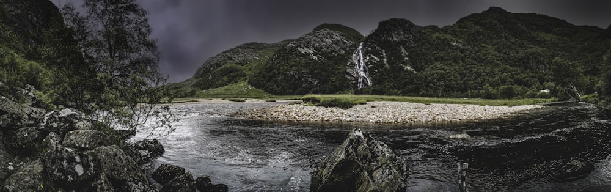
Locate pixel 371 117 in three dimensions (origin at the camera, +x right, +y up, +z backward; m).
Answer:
(8.10, -2.58, -28.78)

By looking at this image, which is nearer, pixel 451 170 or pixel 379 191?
pixel 379 191

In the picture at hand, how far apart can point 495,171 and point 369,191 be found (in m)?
7.02

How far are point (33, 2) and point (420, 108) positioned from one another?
318ft

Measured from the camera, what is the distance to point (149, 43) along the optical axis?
64.0 feet

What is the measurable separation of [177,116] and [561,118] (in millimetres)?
50419

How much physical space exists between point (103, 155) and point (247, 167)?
595 cm

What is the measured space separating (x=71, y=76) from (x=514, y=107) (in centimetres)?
6598

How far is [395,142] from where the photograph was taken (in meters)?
17.0

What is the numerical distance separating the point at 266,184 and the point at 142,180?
15.4 feet

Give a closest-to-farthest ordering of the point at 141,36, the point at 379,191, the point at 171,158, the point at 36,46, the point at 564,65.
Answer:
the point at 379,191
the point at 171,158
the point at 141,36
the point at 36,46
the point at 564,65

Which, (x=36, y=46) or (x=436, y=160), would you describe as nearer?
(x=436, y=160)

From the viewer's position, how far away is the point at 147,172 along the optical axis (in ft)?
37.5

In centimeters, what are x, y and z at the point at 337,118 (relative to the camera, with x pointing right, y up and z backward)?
(399, -277, -2931)

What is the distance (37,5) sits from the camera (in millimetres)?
63938

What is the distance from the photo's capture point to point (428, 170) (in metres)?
11.0

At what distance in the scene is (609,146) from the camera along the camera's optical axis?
1356 centimetres

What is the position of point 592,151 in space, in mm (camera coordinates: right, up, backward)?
(15267, -2975, -12539)

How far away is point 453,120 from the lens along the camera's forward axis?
27.8 metres

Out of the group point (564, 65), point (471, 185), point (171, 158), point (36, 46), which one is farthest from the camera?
point (564, 65)

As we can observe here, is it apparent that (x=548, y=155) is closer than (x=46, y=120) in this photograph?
No

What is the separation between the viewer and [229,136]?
20.5m

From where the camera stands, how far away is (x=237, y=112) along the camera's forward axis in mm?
39375
